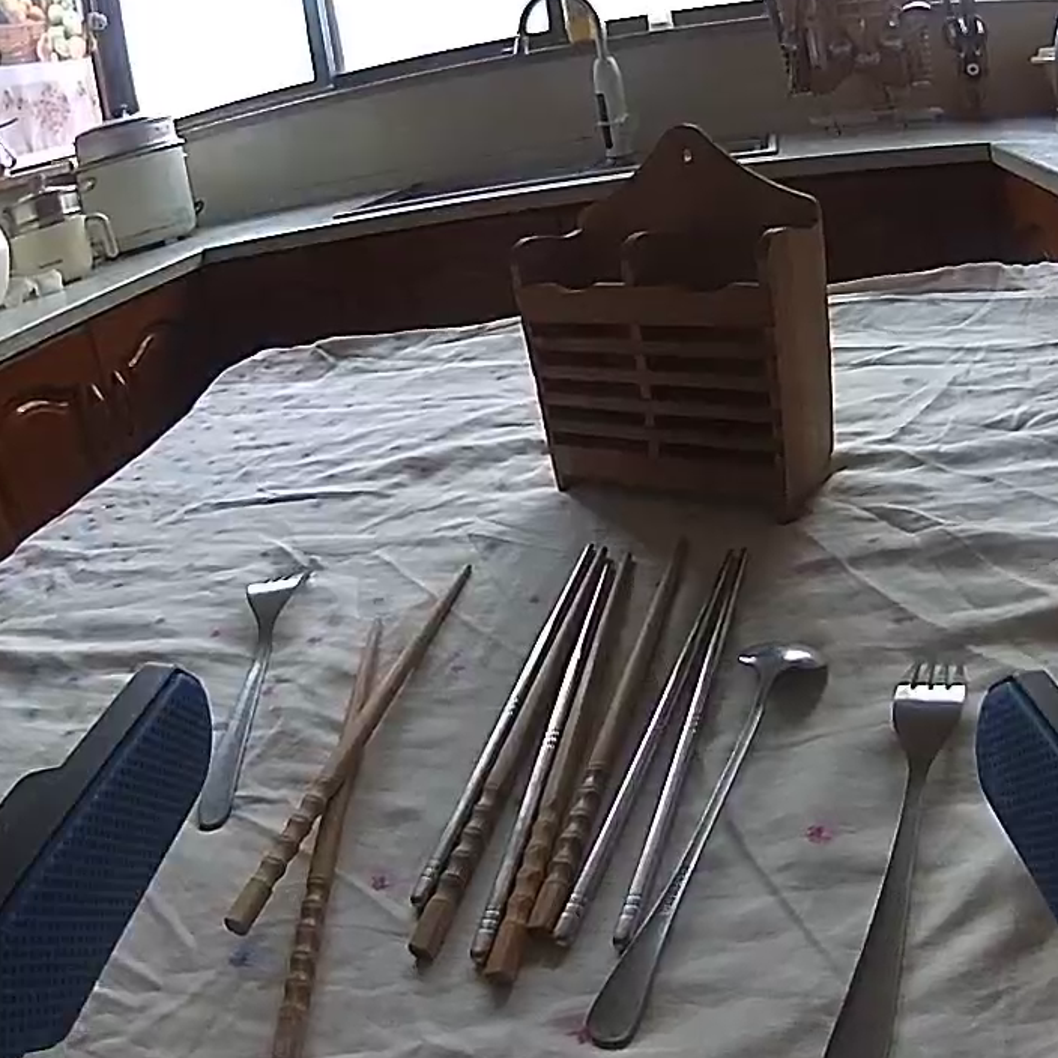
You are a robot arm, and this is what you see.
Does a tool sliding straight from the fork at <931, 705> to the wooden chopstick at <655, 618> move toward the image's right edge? No
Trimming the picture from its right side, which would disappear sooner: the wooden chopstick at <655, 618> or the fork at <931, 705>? The fork
